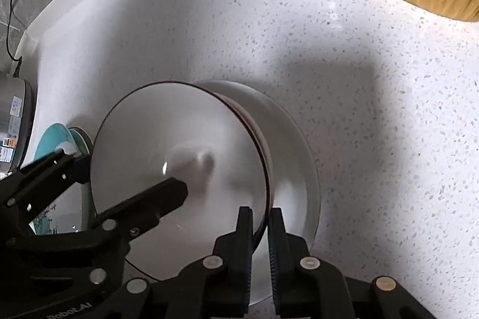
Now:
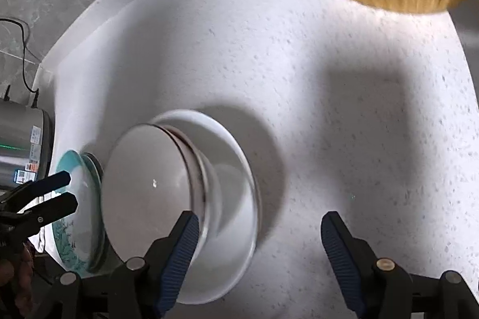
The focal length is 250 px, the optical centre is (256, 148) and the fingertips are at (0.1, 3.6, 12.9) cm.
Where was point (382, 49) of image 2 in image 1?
[422, 46]
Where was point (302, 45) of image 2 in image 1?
[343, 29]
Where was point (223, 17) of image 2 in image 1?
out of view
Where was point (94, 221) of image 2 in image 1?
[84, 203]
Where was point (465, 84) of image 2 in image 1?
out of view
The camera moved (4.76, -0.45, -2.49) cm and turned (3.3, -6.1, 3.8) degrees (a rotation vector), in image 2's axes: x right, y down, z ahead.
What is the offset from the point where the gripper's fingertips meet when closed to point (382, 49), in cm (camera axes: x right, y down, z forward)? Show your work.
Match in image 1: (422, 46)
Lens distortion: too large to triangulate
Estimated depth: about 17.9 cm
Right of the camera: about 10.7 cm
Down from the camera: about -8.4 cm
From the fingertips = (right, down, depth) - fingertips = (10.7, -8.4, 17.9) - (0.1, 3.6, 12.9) = (10.6, -12.0, 5.0) cm
If I closed now, would that point be between the fingertips? no
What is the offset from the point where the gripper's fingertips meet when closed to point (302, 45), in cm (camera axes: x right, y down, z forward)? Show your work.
Match in image 1: (343, 29)
Lens distortion: too large to triangulate
Estimated depth: about 21.3 cm
Right of the camera: about 4.3 cm
Down from the camera: about -9.4 cm
From the fingertips = (right, down, depth) - fingertips = (4.3, -9.4, 21.3) - (0.1, 3.6, 12.9) = (4.2, -13.0, 8.4) cm
If I closed now, would that point be between the fingertips? no
